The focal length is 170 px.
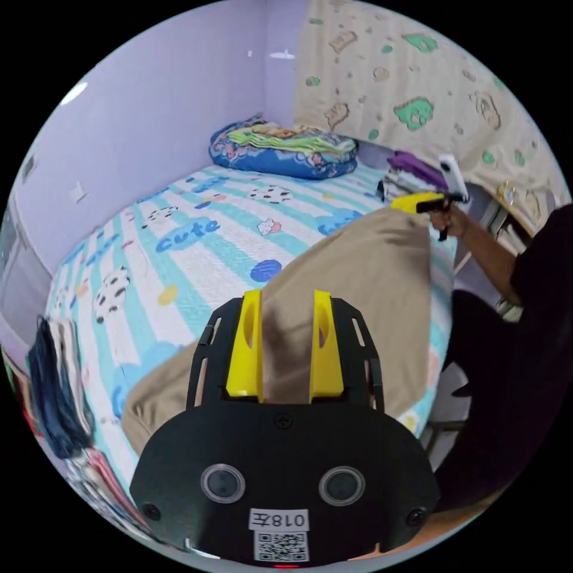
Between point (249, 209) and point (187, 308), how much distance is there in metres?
0.438

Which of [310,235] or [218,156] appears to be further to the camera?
[218,156]

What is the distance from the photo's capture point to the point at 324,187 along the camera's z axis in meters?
0.757

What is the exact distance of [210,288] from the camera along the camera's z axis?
0.375m

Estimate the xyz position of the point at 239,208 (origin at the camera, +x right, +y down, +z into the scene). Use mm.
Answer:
(-191, -328, 597)

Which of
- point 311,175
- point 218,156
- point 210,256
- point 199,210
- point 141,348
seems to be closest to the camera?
point 141,348

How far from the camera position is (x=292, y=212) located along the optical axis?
0.580 meters

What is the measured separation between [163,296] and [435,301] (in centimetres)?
71.5

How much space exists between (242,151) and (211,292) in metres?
1.091

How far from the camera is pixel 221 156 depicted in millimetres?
959

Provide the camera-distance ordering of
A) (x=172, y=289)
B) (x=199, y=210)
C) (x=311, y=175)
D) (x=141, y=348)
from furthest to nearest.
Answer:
(x=311, y=175) > (x=199, y=210) > (x=172, y=289) > (x=141, y=348)

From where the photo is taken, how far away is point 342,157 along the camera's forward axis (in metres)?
0.829

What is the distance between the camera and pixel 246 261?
0.428 metres

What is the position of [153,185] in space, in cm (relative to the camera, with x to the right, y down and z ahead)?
(-100.1, -79.0, 85.0)

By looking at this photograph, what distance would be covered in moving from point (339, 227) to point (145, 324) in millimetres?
627

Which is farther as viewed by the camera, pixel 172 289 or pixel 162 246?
pixel 162 246

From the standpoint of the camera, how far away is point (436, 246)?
1.604 ft

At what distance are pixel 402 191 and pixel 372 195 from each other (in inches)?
6.89

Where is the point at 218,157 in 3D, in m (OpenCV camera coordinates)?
(-0.541, -1.032, 0.984)

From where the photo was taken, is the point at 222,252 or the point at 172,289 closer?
the point at 172,289

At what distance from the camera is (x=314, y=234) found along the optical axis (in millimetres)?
502

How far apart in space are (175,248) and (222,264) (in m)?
0.208

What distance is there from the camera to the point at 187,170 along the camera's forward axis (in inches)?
38.66
